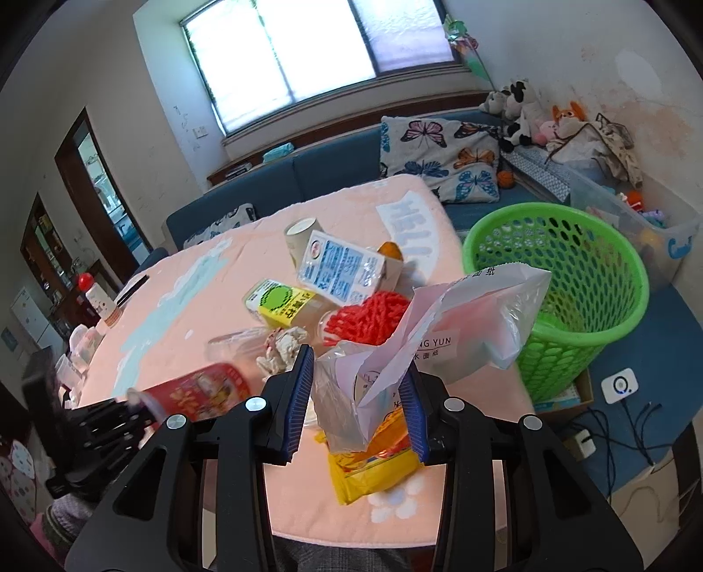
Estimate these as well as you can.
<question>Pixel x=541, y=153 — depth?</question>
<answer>82.6 centimeters</answer>
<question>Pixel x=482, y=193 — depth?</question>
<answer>101.7 centimeters</answer>
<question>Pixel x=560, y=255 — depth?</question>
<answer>36.6 centimeters</answer>
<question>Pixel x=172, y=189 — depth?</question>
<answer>153.3 centimeters</answer>
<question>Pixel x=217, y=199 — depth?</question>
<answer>146.1 centimeters</answer>
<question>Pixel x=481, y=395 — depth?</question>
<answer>20.0 centimeters</answer>
